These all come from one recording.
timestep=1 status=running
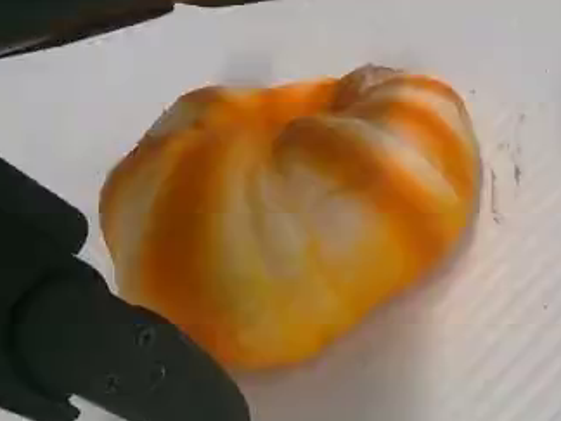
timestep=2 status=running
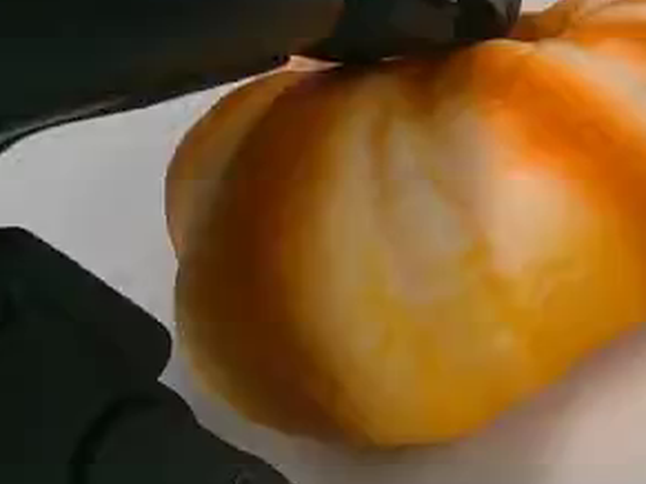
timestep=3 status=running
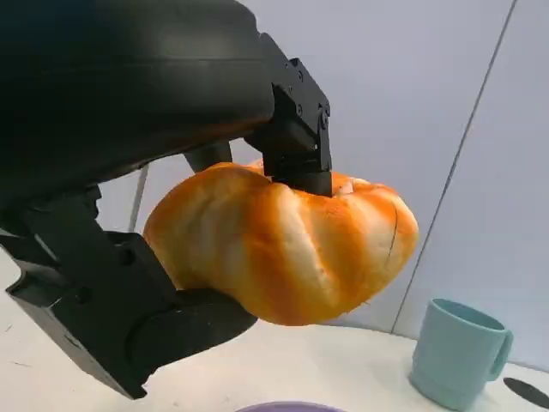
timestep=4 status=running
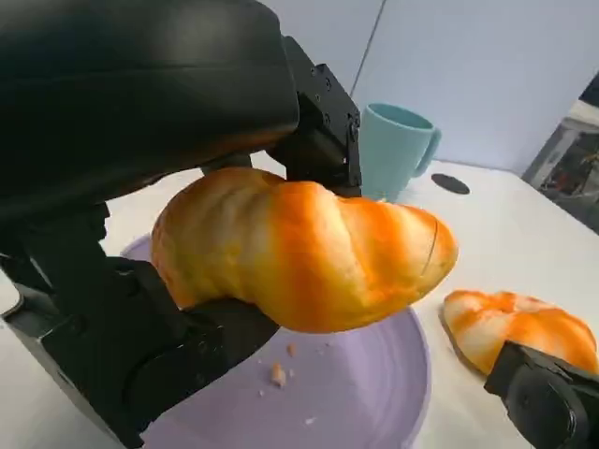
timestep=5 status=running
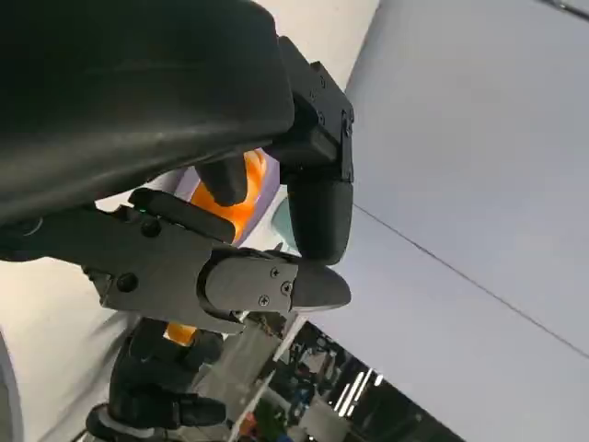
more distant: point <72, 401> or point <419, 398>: Point <419, 398>.
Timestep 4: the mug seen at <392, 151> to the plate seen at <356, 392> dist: 0.257 m.
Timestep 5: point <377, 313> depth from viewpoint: 0.802 m.
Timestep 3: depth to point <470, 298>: 0.503 m.
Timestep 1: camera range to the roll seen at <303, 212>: 0.167 m.
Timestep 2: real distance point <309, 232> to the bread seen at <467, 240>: 0.024 m.
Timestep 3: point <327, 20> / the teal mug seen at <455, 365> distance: 0.424 m.
